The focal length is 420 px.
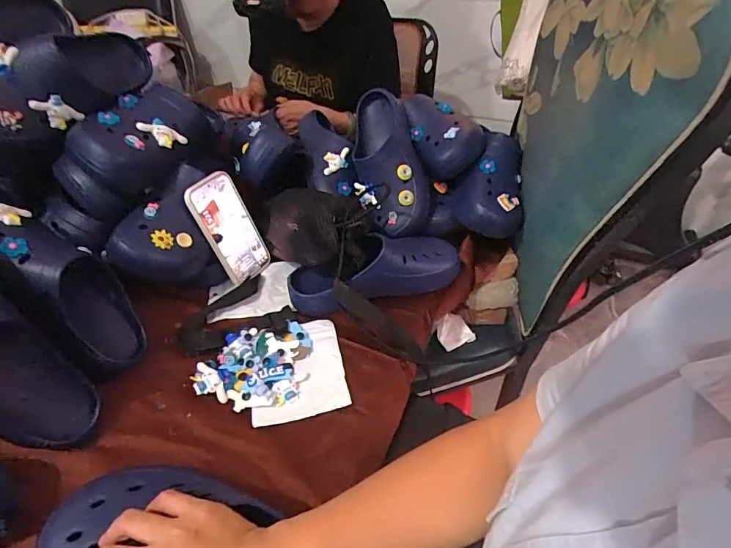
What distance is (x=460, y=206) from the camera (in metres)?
0.71

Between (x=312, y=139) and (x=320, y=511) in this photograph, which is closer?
(x=320, y=511)

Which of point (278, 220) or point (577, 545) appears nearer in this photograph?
point (577, 545)

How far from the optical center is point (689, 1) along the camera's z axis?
401mm

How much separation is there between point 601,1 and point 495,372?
1.964ft

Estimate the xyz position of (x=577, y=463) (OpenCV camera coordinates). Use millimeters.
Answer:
(121, 108, 241)

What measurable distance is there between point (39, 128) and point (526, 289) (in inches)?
29.94

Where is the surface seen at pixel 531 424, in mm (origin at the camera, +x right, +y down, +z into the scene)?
(147, 133, 374)

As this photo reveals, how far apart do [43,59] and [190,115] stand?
19.3cm

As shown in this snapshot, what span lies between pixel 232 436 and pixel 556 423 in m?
0.35

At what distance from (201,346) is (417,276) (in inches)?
12.50

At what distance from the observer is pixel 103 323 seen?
0.53m

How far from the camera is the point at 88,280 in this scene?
21.74 inches

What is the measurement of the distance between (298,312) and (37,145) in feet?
1.30

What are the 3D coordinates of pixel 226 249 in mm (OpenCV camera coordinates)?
(-209, -37, 639)

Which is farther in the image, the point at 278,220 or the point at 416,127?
the point at 416,127

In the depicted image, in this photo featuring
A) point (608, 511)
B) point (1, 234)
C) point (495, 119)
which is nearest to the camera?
point (608, 511)

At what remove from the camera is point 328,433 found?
48.1 centimetres

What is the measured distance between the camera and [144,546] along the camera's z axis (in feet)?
1.02

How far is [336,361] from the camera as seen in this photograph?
552mm

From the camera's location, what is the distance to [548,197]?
25.54 inches

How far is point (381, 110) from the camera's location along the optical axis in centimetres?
75.7

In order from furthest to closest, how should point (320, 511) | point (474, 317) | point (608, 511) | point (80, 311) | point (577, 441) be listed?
point (474, 317) > point (80, 311) > point (320, 511) > point (577, 441) > point (608, 511)
